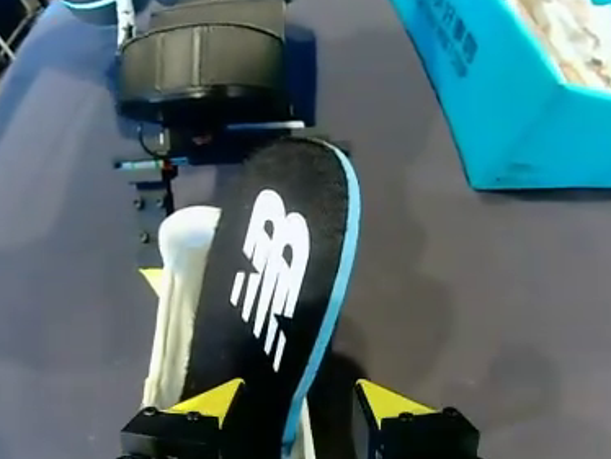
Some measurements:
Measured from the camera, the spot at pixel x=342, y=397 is 8.5in away.
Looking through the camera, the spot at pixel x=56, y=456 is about 7.5in away.
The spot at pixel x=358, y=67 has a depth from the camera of 12.7in.
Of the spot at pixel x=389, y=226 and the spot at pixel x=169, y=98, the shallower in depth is the spot at pixel x=169, y=98.
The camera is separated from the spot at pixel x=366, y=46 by 13.2in.
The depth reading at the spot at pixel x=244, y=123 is 6.4in.
